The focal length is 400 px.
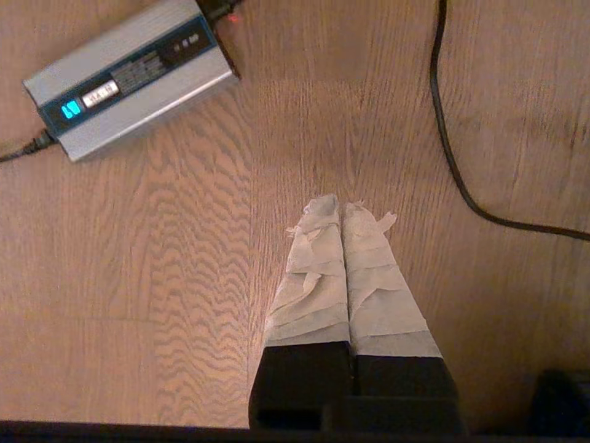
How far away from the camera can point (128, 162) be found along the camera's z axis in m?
0.511

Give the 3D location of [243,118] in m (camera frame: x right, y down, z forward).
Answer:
(-0.065, -0.128, 0.498)

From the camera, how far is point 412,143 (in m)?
0.500

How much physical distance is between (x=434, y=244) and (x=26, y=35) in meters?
0.569

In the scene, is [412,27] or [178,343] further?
[178,343]

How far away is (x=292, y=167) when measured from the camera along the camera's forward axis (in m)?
0.509

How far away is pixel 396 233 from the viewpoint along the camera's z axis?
52.5 cm

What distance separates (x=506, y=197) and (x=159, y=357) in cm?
52.1

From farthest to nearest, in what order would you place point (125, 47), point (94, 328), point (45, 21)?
point (94, 328)
point (45, 21)
point (125, 47)

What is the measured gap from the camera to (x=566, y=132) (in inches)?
19.44

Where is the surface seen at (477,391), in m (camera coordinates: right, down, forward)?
(0.264, 0.245, 0.570)

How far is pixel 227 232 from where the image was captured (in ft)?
1.733

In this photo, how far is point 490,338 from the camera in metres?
0.553

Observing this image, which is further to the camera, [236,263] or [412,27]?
[236,263]

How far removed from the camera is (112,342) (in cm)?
56.6

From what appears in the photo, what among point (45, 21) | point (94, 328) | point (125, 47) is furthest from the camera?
point (94, 328)

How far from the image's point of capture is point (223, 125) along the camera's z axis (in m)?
0.500

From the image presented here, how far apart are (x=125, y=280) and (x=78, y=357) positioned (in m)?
0.144

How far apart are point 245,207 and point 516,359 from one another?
0.436m

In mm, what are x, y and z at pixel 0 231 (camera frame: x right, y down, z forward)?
(-395, 14, 534)

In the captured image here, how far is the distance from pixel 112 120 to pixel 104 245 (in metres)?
0.176

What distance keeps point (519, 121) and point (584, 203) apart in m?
0.142

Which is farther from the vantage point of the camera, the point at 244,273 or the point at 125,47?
the point at 244,273
